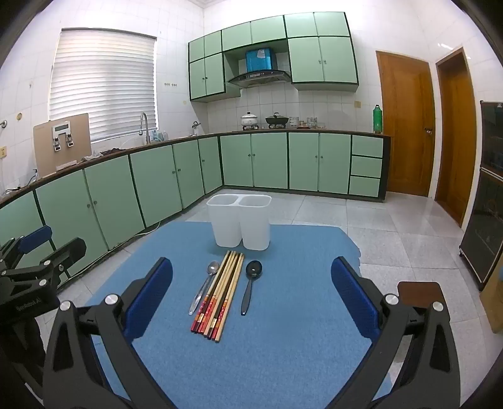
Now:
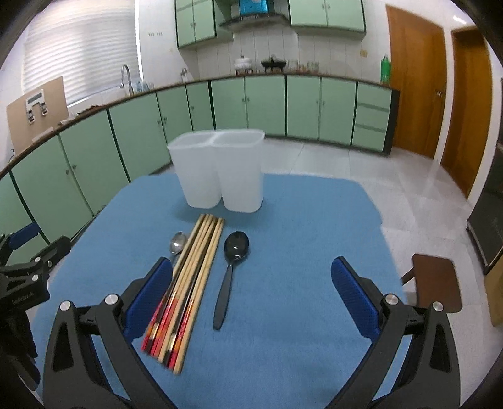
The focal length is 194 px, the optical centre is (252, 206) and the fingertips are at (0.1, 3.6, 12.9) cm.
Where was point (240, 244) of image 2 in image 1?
[256, 268]
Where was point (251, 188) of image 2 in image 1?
[263, 234]
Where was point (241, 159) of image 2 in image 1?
[257, 215]
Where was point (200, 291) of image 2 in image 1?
[231, 294]
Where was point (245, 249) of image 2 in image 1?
[260, 271]
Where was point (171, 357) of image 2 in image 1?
[213, 331]
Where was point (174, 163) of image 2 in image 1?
[209, 215]
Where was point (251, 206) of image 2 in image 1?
[262, 246]
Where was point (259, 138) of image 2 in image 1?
[268, 201]
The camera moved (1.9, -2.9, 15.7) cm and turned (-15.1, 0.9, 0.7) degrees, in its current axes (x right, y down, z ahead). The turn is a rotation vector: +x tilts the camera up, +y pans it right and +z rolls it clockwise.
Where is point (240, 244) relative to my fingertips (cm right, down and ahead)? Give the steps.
Match in image 1: (256, 268)
Lens distortion: small
Corrected for the turn = (256, 268) rotated by (15.1, -0.9, -0.7) degrees = (253, 215)
Disparity in y = 215 - 244 = -29 px
Pixels from centre = 215 - 206 = 9 px
Depth = (focal length * move down - pixels from centre * move ahead) / disparity = (194 * (-2.9) - 9 * 15.7) / (-29) = (-562.6 - 141.3) / (-29) = -703.9 / (-29) = 24.3 cm
Right of the camera = (x - centre x) * depth / focal length = (240 - 252) * 24.3 / 194 = -1.5 cm
Down from the camera = (y - centre y) * depth / focal length = (244 - 206) * 24.3 / 194 = 4.8 cm
Offset = (right, down, depth) - fingertips = (-1.5, 4.8, 24.3) - (0.1, 3.6, 12.9) = (-1.6, 1.2, 11.4) cm
Is that point where the fingertips would close? no
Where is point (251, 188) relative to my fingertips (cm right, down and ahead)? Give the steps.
Match in image 1: (263, 234)
Lens distortion: small
Corrected for the turn = (263, 234) rotated by (15.1, -0.9, -0.7) degrees = (260, 182)
Disparity in x = 260 - 251 = 9 px, too small to triangulate
Depth ~ 29.8 cm
Right of the camera ~ 0.0 cm
Down from the camera ~ -2.7 cm
Offset = (right, down, depth) - fingertips = (0.0, -2.7, 29.8) - (0.1, 3.6, 12.9) = (-0.1, -6.3, 16.9) cm
Is that point where the fingertips would close? no
